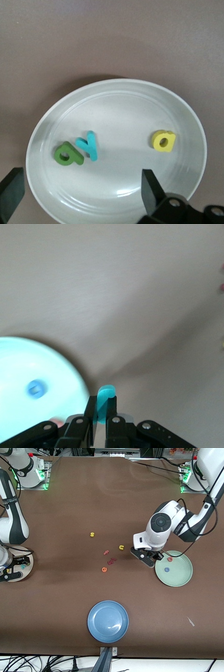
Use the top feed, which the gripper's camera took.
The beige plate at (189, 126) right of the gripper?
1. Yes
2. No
1.

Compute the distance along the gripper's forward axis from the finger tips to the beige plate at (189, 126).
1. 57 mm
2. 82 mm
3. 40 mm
1.

